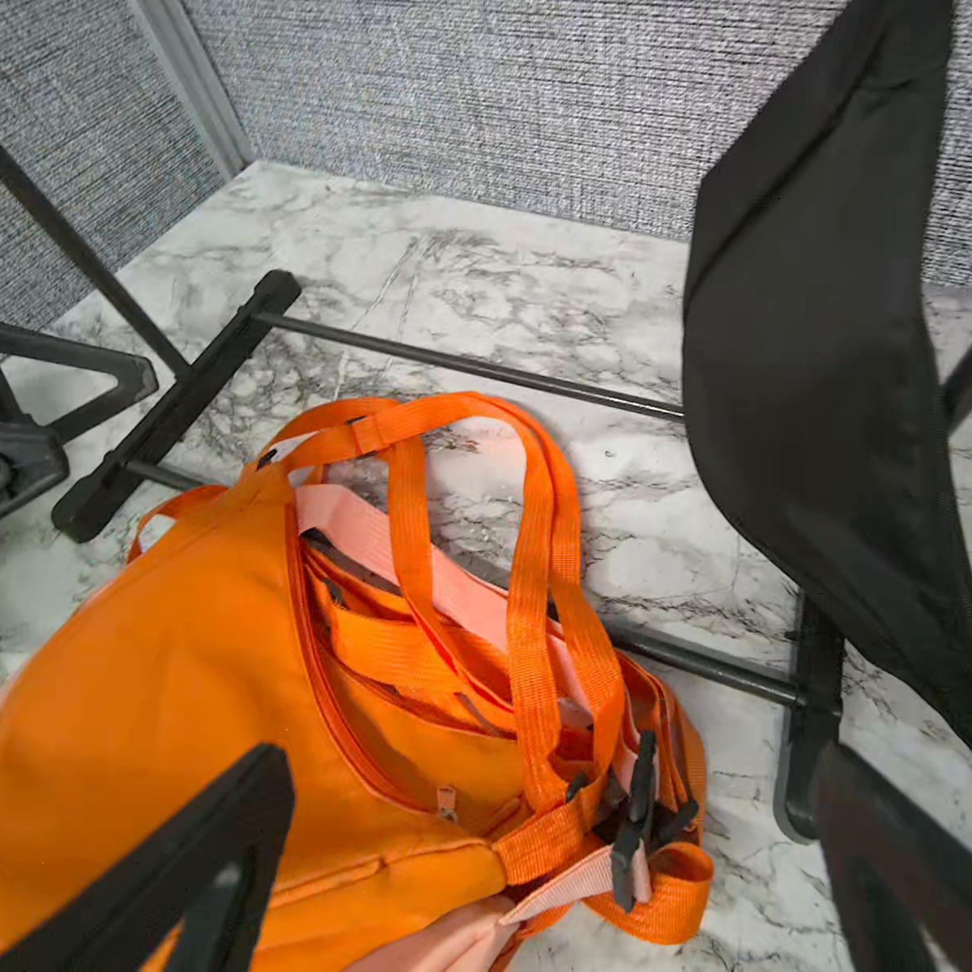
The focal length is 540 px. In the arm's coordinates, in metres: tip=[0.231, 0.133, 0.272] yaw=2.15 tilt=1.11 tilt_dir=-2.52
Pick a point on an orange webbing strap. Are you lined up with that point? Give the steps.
Orange webbing strap: at (203, 494)
Going straight down, the gripper lands at: (586, 861)
Gap right in the image ≈ -0.293 m
Gap up in the image ≈ 0.221 m
Image right, in the arm's axes = (cos(yaw), sin(yaw)) = (cos(2.15), sin(2.15)) = (-0.547, 0.837)
Image up, in the arm's axes = (-sin(yaw), cos(yaw)) = (-0.837, -0.547)
Move = gap right × image right + gap up × image up = -0.293 × (-0.547, 0.837) + 0.221 × (-0.837, -0.547) = (-0.025, -0.366) m
Target = tip + move = (0.231, 0.133) + (-0.025, -0.366) = (0.206, -0.233) m
Length of the move = √((-0.025)² + (-0.366)²) = 0.367 m
Lined up (within 0.02 m)? 0.367 ≥ 0.02, so no
